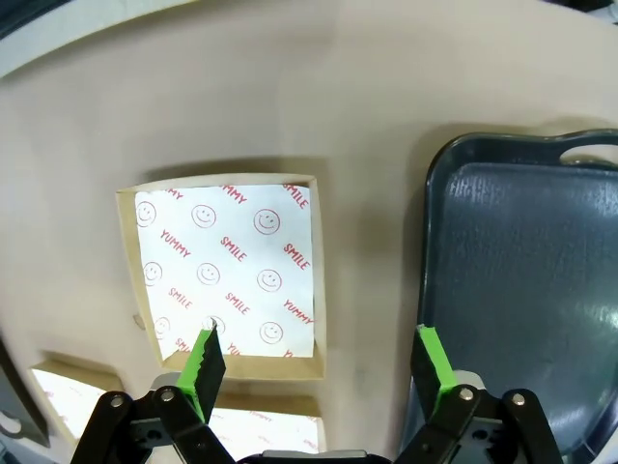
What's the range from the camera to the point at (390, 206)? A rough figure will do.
0.22 m
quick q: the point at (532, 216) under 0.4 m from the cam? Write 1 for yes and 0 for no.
1
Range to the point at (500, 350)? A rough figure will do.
0.25 m
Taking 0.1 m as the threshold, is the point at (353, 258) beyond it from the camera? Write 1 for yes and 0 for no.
1
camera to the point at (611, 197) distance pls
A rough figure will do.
0.20 m
